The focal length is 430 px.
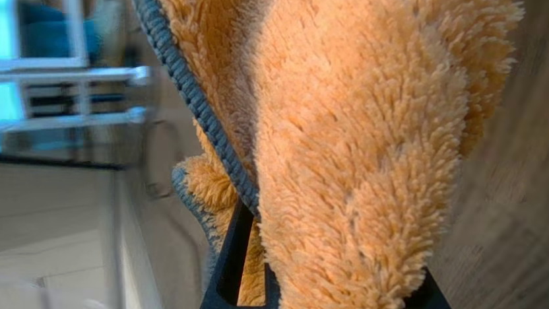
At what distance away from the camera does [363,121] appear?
2.59 inches

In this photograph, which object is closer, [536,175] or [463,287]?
[536,175]

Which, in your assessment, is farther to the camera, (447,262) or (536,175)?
(447,262)

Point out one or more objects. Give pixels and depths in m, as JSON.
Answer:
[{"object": "fluffy orange cloth", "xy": [352, 148], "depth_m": 0.066}]

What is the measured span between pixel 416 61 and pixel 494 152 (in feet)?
0.676

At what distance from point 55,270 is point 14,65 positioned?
4.488 ft

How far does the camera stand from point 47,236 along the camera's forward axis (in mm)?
1947

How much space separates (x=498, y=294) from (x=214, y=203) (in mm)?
212

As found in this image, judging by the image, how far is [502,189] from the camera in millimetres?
241

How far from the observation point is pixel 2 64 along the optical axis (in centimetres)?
93.8

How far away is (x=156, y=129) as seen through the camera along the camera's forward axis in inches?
43.16

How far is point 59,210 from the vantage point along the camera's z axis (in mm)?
1958

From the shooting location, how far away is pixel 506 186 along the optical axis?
23.9cm

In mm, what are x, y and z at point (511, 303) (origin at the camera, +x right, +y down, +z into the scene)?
(136, 85, 239)

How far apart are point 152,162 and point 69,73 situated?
0.969 feet

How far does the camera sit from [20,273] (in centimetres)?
193.6

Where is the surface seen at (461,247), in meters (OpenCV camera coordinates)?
(0.119, 0.060, 0.270)
